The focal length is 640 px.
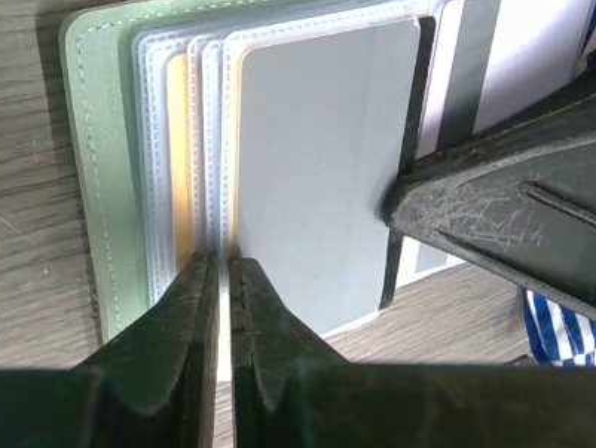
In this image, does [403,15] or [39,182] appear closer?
[39,182]

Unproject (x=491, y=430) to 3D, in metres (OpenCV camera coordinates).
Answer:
(0.010, 0.010, 0.034)

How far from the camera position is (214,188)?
14.0cm

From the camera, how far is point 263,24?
0.128 meters

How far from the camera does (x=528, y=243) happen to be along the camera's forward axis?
18.1cm

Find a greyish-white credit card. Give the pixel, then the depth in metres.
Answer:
[522, 37], 0.176 metres

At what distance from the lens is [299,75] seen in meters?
0.137

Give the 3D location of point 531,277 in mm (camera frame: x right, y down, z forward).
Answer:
(63, 14, 183)

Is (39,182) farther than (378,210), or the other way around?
(378,210)

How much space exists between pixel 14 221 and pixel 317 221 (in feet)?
0.235

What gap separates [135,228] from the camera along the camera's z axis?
0.144 meters

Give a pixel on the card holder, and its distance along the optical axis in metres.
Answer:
[98,180], 0.133 metres

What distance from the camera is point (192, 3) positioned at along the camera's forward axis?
0.418ft

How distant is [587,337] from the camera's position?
0.894 ft

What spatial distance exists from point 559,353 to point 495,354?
0.026 meters

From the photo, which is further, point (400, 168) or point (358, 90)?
point (400, 168)

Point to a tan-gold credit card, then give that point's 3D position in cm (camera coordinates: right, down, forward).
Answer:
(180, 151), at (-2.5, -1.5, 13.4)

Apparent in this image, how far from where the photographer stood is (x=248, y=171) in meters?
0.142

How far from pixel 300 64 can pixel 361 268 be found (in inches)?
2.63
